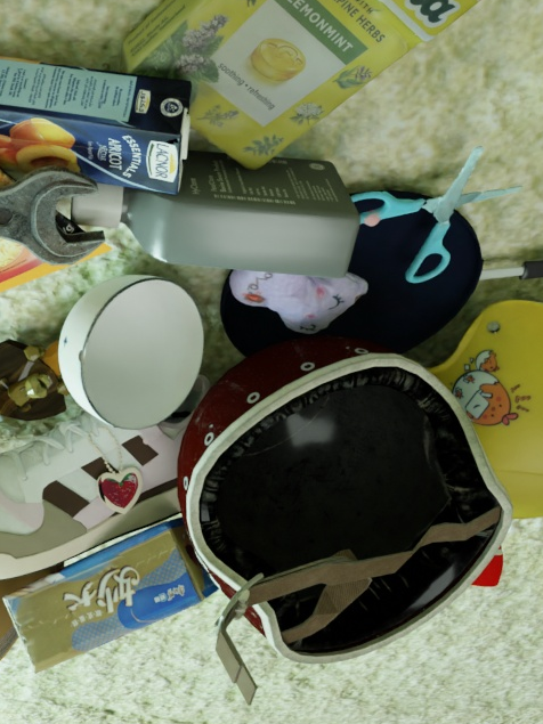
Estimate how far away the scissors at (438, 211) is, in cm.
73.1
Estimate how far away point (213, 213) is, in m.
0.642
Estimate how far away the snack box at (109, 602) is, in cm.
90.9
